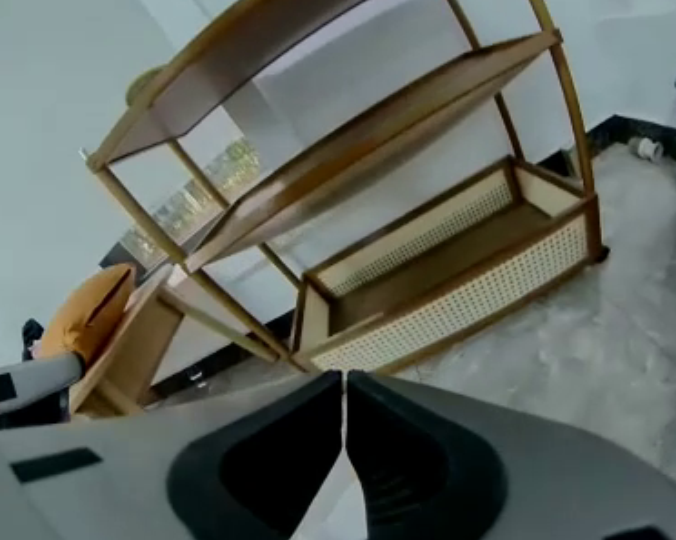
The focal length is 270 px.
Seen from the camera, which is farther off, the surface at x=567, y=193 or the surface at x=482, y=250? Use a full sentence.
Depth comparison of the surface at x=567, y=193 and the surface at x=482, y=250: the farther is the surface at x=482, y=250.

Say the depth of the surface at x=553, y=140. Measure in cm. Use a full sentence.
The camera sees the surface at x=553, y=140 at a depth of 57.1 cm.

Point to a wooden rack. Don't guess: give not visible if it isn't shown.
x=384, y=130

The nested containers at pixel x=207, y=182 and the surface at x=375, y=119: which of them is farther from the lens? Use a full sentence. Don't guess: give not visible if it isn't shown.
not visible

